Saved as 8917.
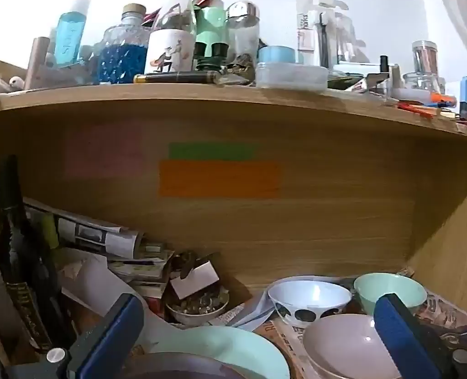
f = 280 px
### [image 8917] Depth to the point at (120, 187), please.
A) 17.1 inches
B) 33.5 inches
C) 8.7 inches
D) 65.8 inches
A

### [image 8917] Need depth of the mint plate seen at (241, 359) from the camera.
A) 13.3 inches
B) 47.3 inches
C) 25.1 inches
A

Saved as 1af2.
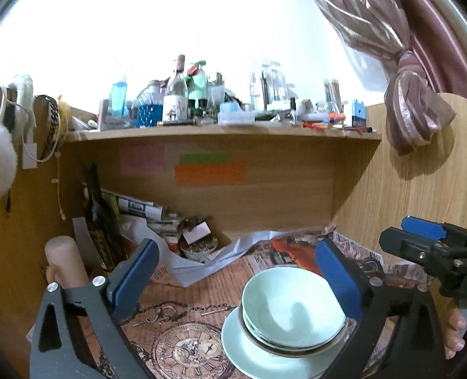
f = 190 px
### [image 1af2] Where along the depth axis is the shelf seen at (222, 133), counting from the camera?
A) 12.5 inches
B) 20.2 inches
A

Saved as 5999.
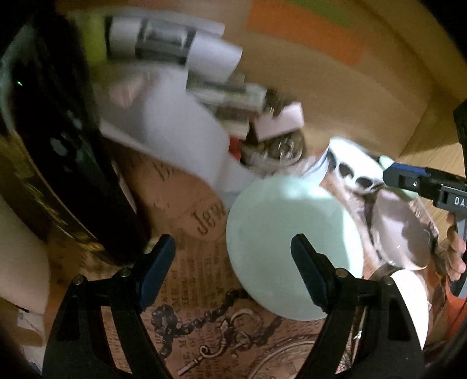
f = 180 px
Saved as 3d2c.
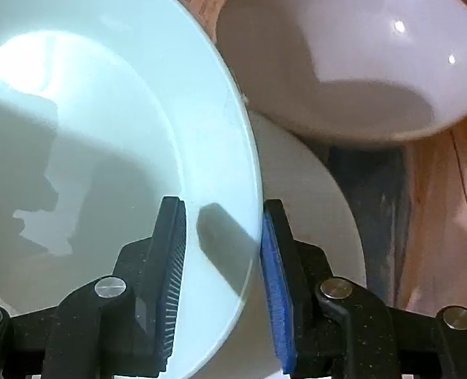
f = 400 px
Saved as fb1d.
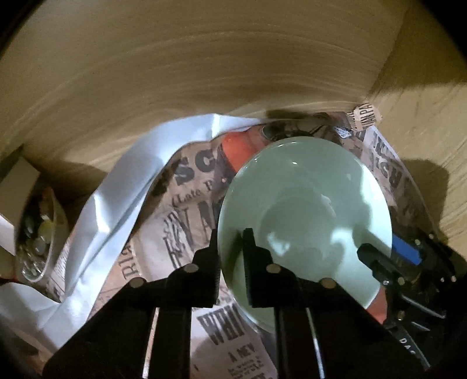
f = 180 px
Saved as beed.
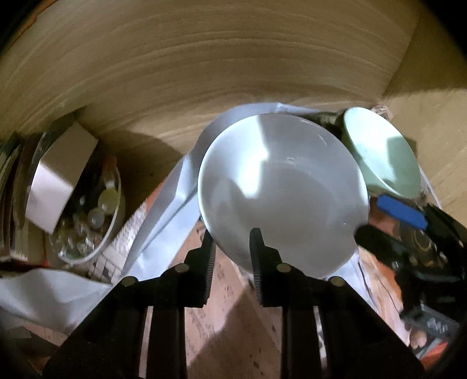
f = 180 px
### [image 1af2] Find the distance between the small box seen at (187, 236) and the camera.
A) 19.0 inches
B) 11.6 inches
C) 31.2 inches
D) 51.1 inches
A

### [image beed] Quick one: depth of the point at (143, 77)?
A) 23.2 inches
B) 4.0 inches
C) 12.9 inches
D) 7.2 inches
B

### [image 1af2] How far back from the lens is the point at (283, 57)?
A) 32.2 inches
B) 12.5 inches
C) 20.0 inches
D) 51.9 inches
C

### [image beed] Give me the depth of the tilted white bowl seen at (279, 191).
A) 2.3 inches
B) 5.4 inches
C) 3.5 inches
B

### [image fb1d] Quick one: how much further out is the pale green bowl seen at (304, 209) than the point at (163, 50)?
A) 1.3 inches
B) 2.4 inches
B

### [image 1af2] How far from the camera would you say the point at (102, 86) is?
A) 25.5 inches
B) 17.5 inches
B

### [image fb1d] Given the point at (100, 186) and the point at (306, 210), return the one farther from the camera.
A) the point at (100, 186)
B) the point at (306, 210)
B

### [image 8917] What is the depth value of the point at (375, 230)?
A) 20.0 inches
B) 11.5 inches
A

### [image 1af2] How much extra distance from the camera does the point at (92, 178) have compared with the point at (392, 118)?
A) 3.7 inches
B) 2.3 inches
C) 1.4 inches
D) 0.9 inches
B

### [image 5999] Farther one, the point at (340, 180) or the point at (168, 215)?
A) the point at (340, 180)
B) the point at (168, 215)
A

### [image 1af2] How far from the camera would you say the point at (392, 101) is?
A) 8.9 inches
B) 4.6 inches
A

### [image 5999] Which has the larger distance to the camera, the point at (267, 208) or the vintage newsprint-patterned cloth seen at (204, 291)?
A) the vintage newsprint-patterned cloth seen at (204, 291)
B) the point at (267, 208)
B

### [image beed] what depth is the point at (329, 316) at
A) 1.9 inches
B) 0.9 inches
A

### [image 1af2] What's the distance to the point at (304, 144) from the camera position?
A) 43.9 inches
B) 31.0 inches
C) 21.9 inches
C

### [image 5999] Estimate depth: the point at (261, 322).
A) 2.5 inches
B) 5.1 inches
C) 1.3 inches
B

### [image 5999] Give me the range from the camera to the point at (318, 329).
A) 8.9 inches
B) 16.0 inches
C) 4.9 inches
C

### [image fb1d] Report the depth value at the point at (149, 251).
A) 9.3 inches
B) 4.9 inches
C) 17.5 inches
B

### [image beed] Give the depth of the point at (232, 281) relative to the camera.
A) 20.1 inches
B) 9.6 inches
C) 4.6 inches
C

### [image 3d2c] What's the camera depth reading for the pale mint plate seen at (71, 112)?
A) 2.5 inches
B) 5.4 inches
B

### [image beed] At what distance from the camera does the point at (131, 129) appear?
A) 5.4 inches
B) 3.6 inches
A

